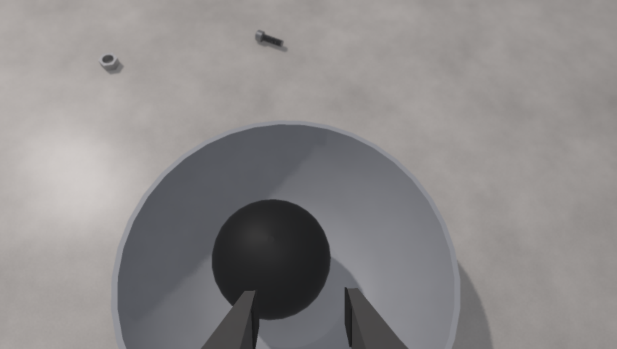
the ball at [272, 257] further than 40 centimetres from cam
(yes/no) no
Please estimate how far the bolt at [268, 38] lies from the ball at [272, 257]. approximately 21.8 centimetres
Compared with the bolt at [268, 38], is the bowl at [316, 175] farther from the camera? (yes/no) no
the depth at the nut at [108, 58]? approximately 34.2 centimetres
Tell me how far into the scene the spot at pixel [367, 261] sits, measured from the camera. approximately 27.2 centimetres
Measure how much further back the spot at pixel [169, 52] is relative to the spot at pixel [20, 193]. approximately 6.4 centimetres
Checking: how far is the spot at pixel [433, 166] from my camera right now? approximately 31.7 centimetres
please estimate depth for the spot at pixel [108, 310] approximately 25.7 centimetres
